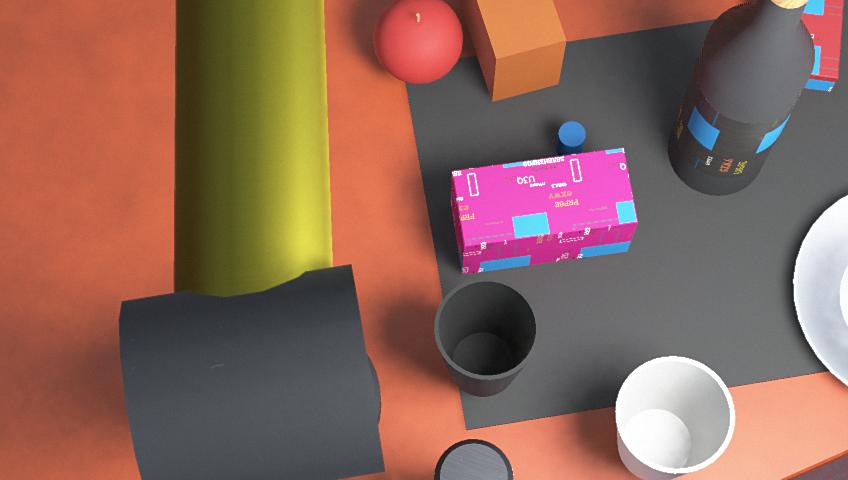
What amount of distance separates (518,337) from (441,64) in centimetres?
22.4

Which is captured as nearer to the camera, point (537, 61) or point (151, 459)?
point (151, 459)

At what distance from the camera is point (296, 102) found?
0.740 m

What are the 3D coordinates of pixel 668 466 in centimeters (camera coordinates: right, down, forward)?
(18.1, 16.8, 126.3)

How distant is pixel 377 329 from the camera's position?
1.300m

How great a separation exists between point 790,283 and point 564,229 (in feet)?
0.634

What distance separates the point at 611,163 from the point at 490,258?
11.5 cm

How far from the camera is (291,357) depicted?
67.4 centimetres

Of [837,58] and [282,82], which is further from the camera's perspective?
[837,58]

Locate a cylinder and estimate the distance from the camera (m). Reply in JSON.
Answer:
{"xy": [570, 139], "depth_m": 1.312}

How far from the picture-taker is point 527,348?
1.220 metres

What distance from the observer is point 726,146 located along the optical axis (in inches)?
48.61

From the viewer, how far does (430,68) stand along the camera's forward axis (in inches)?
51.78

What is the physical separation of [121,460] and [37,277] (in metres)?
0.160

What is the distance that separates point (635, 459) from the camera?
1.179m

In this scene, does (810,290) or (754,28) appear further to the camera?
(810,290)

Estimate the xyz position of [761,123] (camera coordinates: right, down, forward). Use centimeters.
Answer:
(23.6, -8.1, 119.0)

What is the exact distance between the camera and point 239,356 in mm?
674
